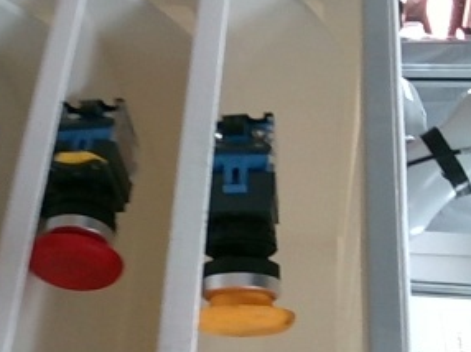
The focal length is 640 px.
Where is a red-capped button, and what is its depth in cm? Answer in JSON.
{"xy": [73, 259], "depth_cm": 24.0}
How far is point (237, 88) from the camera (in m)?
0.274
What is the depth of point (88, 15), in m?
0.286
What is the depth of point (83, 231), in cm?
24.2
